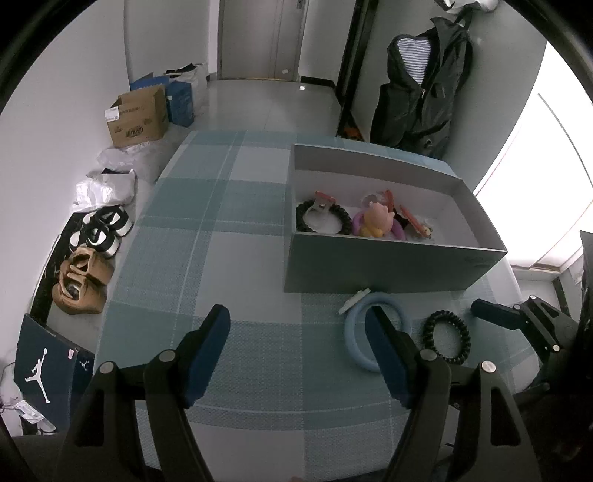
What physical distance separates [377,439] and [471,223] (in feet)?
0.67

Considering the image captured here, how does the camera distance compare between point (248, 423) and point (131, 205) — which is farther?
point (131, 205)

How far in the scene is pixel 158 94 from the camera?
66.6cm

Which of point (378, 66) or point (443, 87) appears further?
point (378, 66)

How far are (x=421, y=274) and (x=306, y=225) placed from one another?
100 millimetres

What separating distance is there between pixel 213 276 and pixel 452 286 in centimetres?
20.2

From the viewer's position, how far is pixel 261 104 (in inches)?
54.70

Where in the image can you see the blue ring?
(350, 330)

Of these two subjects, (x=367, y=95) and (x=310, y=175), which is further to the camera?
(x=367, y=95)

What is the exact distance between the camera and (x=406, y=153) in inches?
12.78

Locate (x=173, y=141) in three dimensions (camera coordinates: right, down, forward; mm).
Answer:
(-556, -504, 841)

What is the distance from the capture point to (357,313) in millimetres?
147

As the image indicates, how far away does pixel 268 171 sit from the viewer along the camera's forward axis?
23.9 centimetres

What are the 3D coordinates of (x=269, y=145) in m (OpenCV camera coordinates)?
(-0.035, -0.140, 0.274)

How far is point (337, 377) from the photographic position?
0.421 feet

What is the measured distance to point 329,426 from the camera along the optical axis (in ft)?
0.35

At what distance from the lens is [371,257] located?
126 mm

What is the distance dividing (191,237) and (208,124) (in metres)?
1.28
